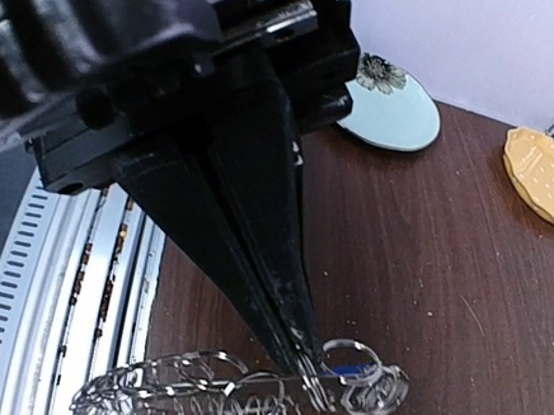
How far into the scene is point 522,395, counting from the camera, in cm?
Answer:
40.9 cm.
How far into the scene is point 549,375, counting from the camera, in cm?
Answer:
43.2 cm.
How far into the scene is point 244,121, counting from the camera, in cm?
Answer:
10.2 cm.
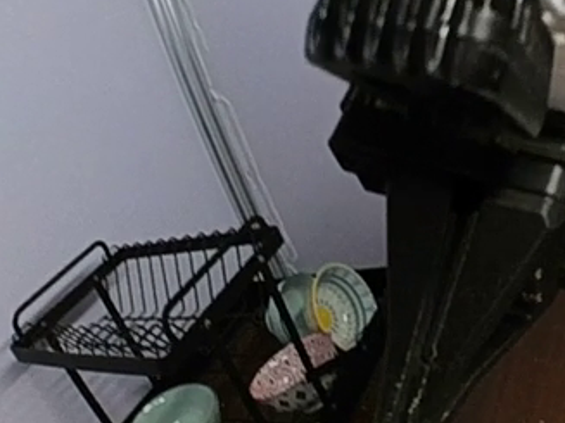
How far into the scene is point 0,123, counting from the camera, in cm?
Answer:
68.3 cm.
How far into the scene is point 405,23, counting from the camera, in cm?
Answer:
7.7 cm.
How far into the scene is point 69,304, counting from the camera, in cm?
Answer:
66.0 cm.
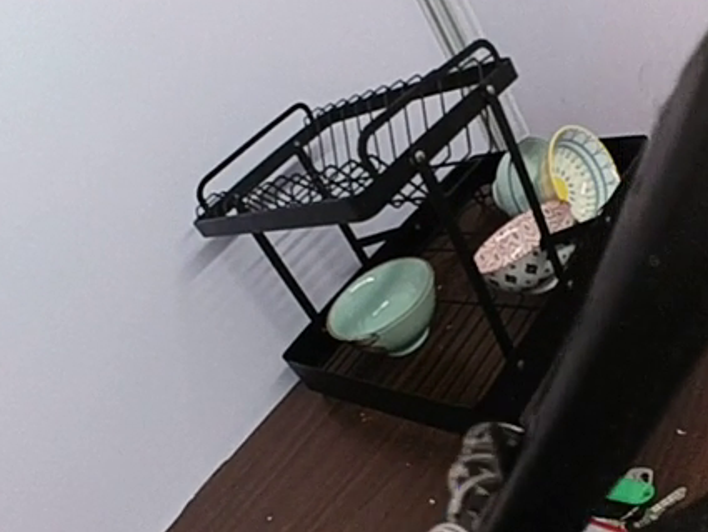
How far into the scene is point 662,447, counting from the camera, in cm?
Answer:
34.6 cm.
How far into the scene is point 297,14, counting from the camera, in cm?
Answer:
67.2 cm.
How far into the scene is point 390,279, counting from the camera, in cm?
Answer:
60.0 cm.
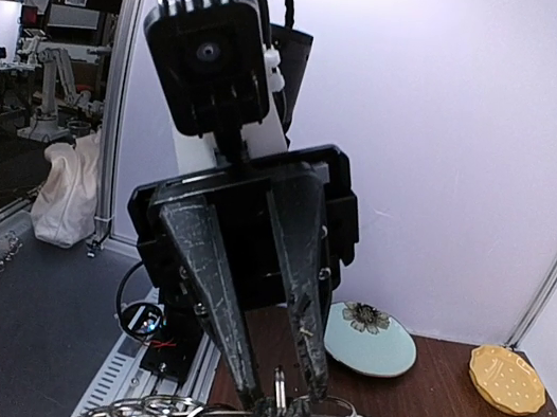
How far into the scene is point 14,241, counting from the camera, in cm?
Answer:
59.5 cm.
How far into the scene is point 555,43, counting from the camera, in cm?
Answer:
50.7 cm.
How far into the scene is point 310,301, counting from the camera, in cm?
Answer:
10.9 cm.
